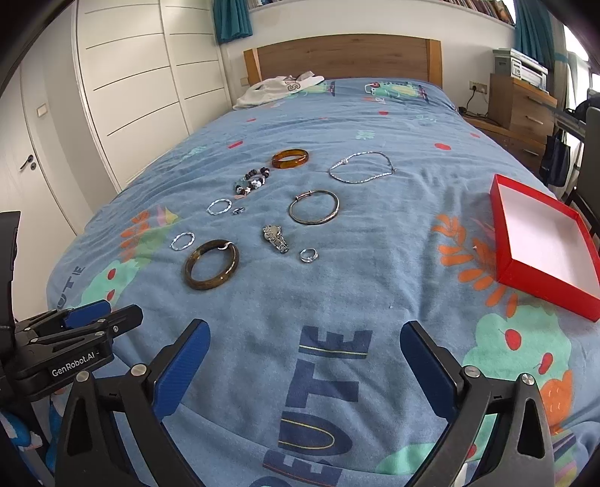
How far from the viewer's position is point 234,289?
0.23 meters

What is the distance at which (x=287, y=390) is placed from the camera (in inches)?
6.46

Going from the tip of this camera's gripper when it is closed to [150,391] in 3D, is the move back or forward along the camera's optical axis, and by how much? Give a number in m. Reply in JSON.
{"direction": "back", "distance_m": 0.074}

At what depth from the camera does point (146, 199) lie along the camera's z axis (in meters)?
0.45

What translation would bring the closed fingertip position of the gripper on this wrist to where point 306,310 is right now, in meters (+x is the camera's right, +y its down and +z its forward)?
(0.000, 0.014, 0.077)

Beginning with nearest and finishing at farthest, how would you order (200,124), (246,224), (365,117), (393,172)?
(246,224) → (393,172) → (365,117) → (200,124)

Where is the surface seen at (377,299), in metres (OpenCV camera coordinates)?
(0.066, 0.040, 0.202)

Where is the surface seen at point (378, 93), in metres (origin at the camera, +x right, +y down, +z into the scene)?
(0.425, -0.934, 1.048)

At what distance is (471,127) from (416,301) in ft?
3.09

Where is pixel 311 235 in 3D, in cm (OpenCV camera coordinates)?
(0.7, -2.3, 27.4)

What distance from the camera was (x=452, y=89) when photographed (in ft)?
3.85

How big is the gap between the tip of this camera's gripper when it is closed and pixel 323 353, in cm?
7.0

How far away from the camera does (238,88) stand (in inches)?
65.52

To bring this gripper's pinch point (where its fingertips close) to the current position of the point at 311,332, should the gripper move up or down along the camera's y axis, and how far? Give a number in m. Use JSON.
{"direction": "down", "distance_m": 0.030}

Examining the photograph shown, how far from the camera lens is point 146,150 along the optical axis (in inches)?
40.84

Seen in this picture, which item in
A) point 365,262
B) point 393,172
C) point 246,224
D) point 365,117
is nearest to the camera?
point 365,262

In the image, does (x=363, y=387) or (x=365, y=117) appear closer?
(x=363, y=387)

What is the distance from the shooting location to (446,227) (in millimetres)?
245

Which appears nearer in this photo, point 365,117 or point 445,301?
point 445,301

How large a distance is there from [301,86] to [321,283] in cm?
146.0

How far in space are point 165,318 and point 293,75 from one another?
6.397 feet

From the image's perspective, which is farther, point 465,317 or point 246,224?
point 246,224

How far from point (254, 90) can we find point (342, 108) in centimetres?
92.1

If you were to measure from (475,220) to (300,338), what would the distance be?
273 millimetres

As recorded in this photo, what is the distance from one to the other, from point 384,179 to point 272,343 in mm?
292

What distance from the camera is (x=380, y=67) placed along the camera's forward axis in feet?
4.04

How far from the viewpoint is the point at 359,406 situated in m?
0.15
